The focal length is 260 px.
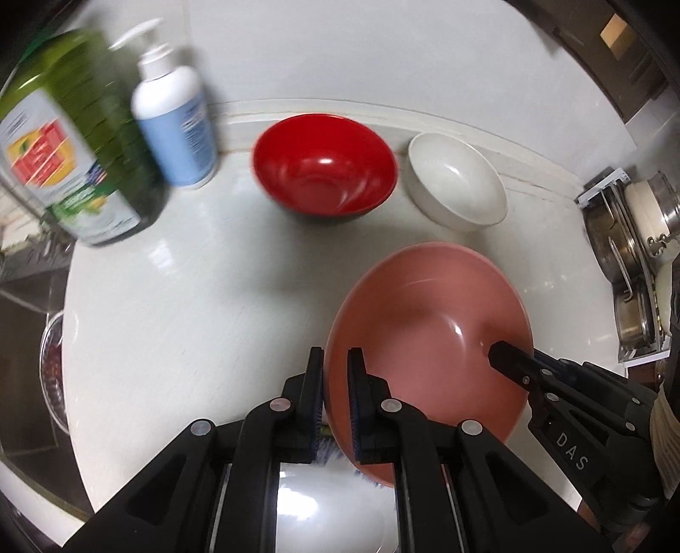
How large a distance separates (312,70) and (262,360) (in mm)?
266

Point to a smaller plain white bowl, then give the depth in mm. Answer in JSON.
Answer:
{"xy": [457, 185], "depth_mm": 285}

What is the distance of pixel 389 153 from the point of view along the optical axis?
20.4cm

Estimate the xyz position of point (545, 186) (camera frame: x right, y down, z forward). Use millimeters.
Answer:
(396, -196, 350)

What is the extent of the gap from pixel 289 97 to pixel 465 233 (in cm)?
24.5

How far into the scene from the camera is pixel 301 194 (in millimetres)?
232

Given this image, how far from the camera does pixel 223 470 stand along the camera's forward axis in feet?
0.203

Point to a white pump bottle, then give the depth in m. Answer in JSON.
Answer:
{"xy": [172, 115], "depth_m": 0.134}

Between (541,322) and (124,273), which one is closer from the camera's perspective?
(124,273)

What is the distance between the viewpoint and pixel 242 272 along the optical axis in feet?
0.707

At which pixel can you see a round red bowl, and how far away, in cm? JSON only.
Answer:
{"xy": [325, 164], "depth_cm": 23.6}

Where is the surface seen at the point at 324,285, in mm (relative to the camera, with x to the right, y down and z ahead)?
(-11, -4, 225)

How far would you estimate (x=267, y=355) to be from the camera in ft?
0.655

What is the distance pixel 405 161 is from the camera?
0.953 feet

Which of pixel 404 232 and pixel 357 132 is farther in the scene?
pixel 404 232

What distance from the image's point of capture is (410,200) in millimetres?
272

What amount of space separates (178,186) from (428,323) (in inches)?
10.29

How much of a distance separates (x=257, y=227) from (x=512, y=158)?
0.373m

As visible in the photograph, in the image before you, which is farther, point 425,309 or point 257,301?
point 257,301

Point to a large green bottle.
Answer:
(72, 136)

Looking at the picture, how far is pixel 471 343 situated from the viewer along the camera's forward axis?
155 millimetres
